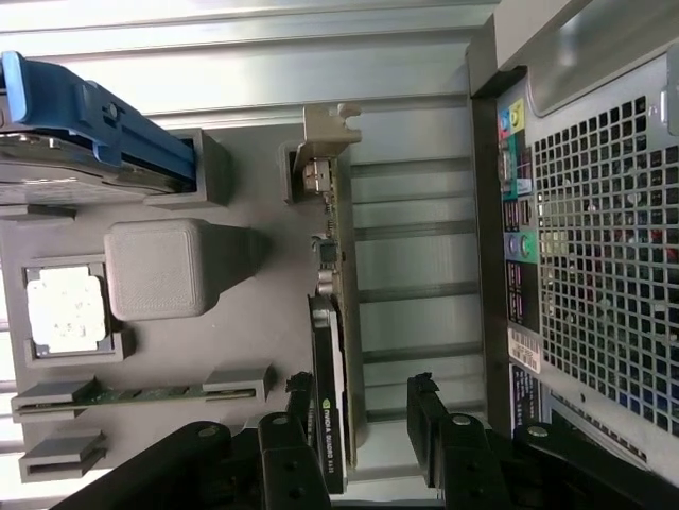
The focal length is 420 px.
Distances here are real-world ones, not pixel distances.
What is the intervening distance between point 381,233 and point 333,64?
0.108 metres

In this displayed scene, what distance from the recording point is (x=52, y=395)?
23.5 cm

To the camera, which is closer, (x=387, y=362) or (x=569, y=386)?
(x=569, y=386)

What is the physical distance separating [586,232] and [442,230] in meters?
0.101

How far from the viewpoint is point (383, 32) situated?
10.02 inches

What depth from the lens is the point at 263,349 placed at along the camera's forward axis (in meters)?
0.262

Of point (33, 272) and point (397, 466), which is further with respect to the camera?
point (397, 466)

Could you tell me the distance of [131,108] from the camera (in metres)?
0.141

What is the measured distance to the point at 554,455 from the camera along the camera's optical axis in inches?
3.58

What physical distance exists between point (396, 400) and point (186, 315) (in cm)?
19.0

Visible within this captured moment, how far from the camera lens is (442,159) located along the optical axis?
0.261m

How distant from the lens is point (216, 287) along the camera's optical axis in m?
0.131

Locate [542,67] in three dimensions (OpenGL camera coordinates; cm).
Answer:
(9.6, 9.0, -19.3)

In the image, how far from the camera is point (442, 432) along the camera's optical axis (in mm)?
100

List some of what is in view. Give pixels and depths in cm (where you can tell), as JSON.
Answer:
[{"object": "metal bracket", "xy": [325, 133], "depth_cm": 13.6}, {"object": "ribbed table", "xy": [419, 266], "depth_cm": 26.6}, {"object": "square processor", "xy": [67, 307], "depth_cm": 23.9}, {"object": "gpu", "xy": [351, 352]}, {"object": "memory stick", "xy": [144, 393], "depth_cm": 24.6}, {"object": "computer case", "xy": [494, 235], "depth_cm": 24.7}]

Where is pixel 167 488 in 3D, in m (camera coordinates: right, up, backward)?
(-0.034, -0.046, -0.083)

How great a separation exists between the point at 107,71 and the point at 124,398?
19.7 cm

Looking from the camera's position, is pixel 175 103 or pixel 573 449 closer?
pixel 573 449
